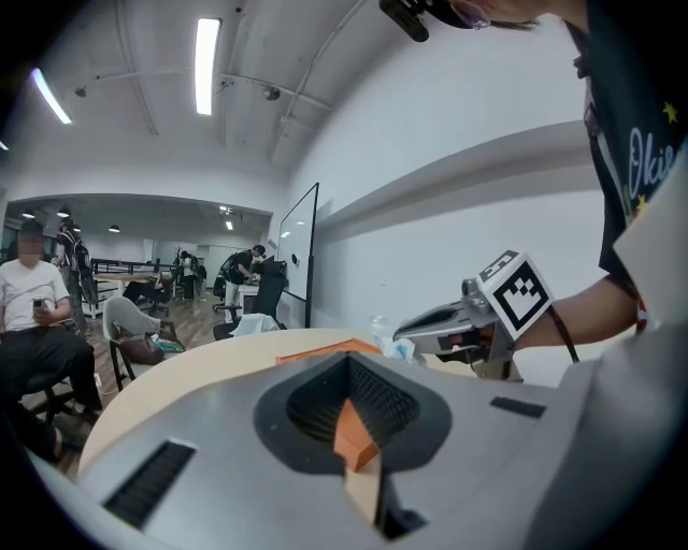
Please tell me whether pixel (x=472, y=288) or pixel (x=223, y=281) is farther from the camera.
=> Pixel (x=223, y=281)
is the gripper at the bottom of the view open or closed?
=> it looks closed, with its jaws around something orange.
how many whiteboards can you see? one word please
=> one
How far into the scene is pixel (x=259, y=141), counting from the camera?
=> 215.1 cm
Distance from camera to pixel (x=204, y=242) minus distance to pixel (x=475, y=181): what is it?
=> 333.1 cm
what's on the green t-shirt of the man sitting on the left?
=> his t-shirt is actually white, not green, and it looks plain.
